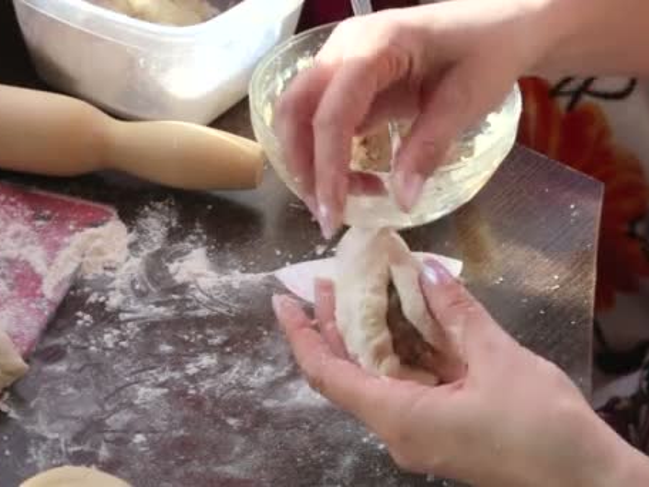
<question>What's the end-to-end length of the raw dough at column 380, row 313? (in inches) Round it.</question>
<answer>4</answer>
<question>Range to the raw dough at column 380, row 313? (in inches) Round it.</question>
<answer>38</answer>
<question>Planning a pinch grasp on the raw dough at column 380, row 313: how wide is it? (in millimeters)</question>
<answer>49</answer>
